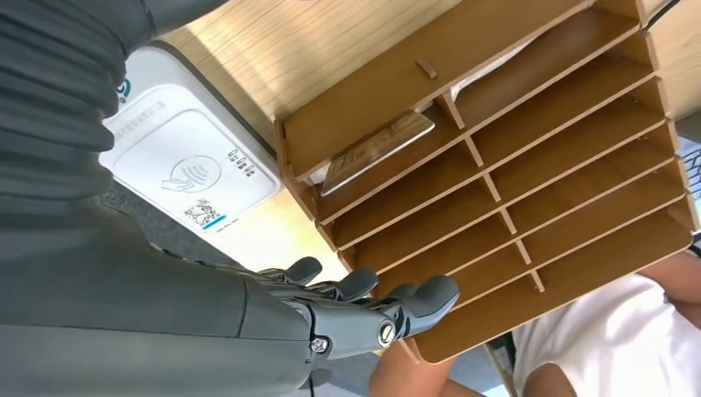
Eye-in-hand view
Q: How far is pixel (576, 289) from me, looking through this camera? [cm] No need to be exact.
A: 23
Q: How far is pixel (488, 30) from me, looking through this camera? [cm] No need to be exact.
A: 20
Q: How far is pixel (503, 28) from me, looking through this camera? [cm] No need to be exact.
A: 19
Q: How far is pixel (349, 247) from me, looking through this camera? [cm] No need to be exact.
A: 24
